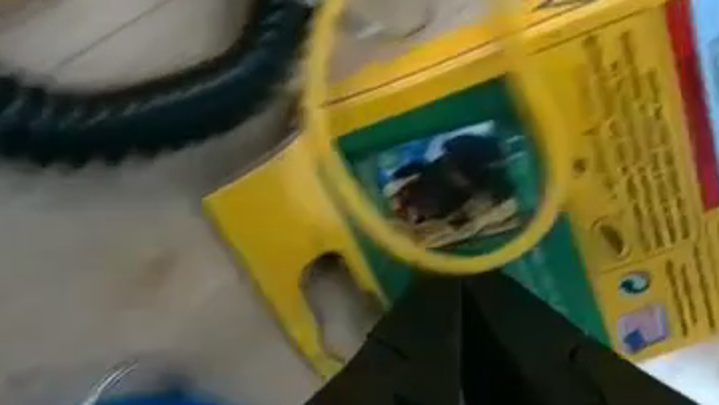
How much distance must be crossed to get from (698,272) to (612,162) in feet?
0.089

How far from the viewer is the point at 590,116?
0.088 m

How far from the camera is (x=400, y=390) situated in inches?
2.50

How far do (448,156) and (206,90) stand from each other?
0.110ft

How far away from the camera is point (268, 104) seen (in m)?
0.089

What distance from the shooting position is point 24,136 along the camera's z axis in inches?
2.83

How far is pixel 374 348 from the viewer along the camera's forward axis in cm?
7.3

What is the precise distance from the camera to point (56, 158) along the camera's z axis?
7.5 centimetres

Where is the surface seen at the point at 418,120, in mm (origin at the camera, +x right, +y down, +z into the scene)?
(8, -11, 87)

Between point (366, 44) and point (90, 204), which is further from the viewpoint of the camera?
point (366, 44)

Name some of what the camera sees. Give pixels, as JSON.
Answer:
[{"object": "black coiled ring", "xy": [96, 20]}]

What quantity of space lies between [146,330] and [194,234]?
0.044 ft

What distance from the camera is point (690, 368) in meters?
0.215

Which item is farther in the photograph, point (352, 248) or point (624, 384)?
point (352, 248)

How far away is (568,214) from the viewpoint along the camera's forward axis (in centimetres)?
9.6

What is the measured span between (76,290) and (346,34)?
0.053m

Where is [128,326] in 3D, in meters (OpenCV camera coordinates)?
(-0.029, 0.015, 0.084)
